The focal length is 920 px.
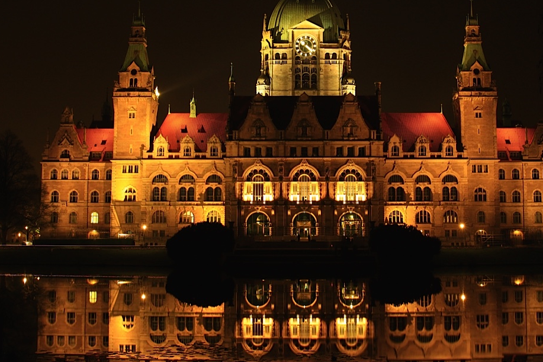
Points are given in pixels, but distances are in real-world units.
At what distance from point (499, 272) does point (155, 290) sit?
28340 millimetres

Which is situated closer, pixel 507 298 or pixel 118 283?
pixel 507 298

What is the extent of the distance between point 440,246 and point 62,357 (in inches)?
1945

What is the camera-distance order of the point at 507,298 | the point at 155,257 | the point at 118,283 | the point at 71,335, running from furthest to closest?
the point at 155,257
the point at 118,283
the point at 507,298
the point at 71,335

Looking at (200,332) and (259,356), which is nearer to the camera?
(259,356)

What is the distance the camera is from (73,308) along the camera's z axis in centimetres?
4425

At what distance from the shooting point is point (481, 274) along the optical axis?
68391 millimetres

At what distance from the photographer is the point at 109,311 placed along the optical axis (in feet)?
142

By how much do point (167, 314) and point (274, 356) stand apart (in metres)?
12.6

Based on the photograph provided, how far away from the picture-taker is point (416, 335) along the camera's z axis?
34.9m

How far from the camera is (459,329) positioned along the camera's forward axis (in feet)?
120

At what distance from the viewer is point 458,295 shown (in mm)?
50927

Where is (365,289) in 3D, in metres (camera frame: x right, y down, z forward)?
(5.69, 6.59, 55.90)

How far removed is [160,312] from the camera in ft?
140

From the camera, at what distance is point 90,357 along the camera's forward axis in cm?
3017

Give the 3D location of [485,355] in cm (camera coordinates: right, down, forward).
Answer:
(704, 575, 3018)

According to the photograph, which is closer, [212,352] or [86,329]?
[212,352]

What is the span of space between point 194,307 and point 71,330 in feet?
29.4

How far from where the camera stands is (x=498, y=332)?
36.0 meters

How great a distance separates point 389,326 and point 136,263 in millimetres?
42960

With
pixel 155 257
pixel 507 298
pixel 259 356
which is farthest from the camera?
pixel 155 257

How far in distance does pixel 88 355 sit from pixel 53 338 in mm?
4689

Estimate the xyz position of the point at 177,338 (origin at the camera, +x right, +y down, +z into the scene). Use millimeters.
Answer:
(-3454, 5800, 34319)
